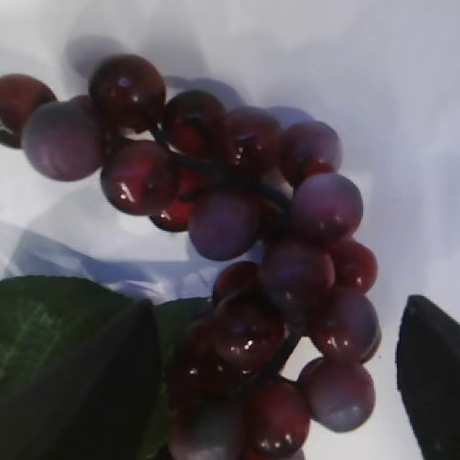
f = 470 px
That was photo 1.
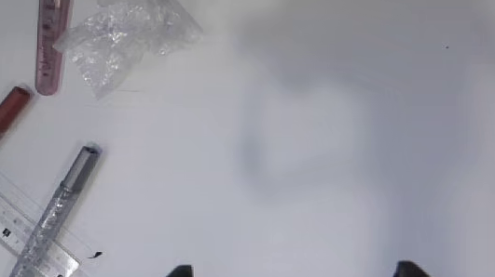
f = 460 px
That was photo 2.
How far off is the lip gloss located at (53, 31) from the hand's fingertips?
0.28m

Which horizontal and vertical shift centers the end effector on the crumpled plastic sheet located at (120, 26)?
left 0.11m; up 0.04m

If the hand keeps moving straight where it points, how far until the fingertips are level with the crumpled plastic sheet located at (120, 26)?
0.23m

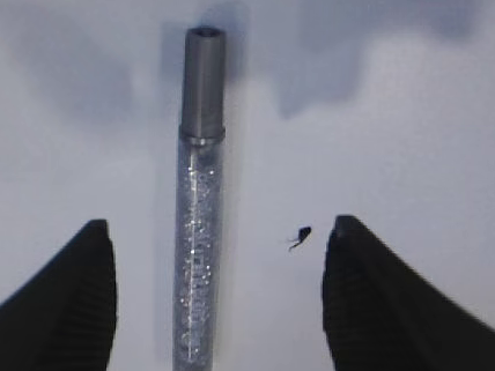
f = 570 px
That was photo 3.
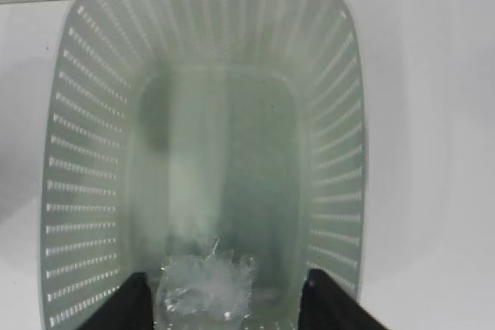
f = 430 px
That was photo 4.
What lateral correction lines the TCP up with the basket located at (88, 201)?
left 0.08m

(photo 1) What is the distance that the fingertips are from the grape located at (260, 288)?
0.01m

